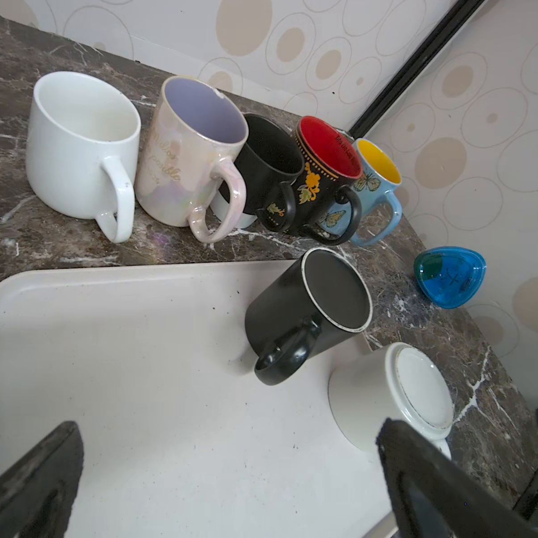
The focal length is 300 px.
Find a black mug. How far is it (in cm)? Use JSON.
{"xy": [313, 303], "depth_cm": 24.2}
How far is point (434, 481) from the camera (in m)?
0.070
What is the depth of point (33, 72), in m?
0.362
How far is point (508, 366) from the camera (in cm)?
59.2
